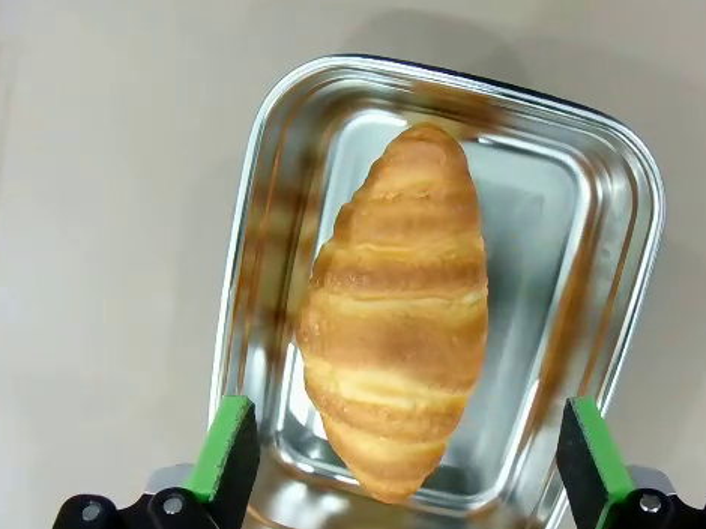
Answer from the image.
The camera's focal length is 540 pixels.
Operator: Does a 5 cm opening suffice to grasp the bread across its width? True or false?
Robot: False.
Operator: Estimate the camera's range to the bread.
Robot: 17.2 cm.
